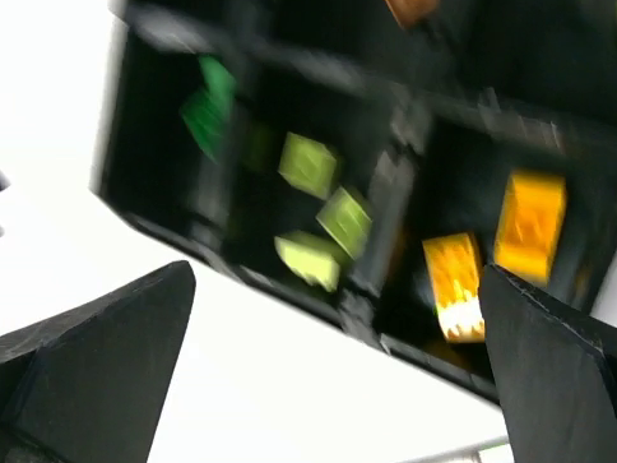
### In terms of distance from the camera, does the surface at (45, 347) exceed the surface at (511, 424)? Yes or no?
No.

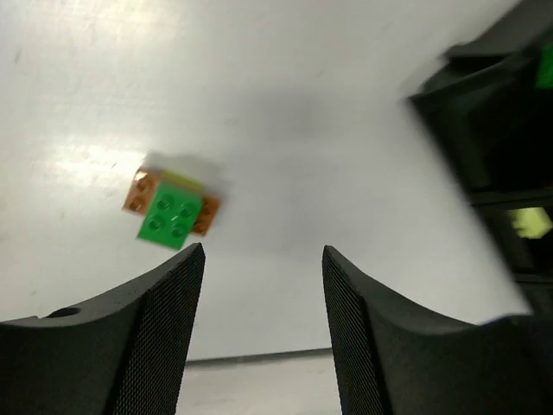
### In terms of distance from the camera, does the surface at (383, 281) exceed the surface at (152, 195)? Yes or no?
Yes.

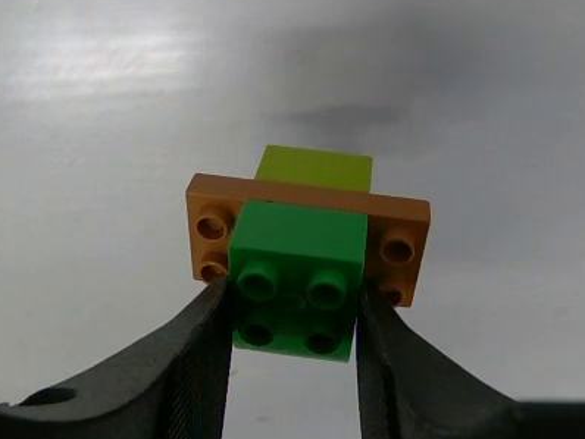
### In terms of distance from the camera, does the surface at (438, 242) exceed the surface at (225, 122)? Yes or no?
Yes.

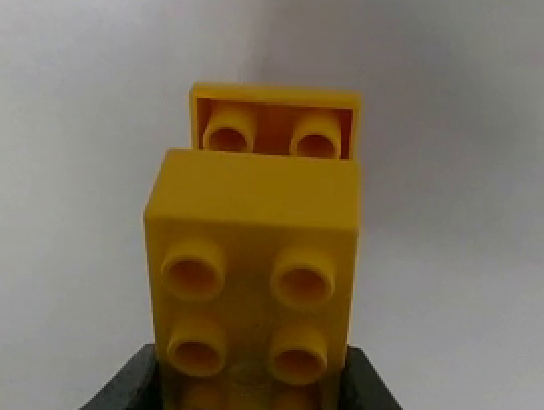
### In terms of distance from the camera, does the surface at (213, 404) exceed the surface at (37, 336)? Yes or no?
No.

